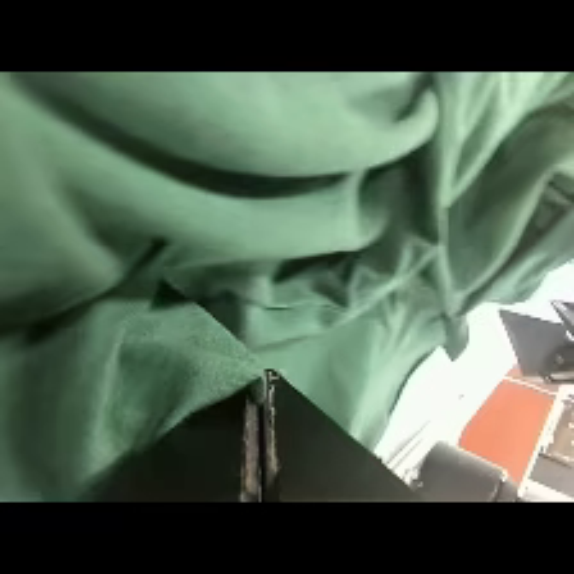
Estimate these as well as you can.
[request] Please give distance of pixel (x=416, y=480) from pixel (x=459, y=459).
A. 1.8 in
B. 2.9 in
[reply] A
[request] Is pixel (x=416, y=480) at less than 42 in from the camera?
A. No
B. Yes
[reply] B
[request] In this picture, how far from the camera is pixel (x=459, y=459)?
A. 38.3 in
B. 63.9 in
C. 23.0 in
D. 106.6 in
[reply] C
